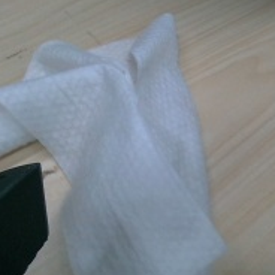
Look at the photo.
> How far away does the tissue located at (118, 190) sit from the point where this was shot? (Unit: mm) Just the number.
117
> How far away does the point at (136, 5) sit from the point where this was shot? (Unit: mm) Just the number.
218
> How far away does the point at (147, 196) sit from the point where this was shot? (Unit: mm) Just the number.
114
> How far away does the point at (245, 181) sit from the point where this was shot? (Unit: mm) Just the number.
145
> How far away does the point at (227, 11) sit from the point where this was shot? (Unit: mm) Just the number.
213
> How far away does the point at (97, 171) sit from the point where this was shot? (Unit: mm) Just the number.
125
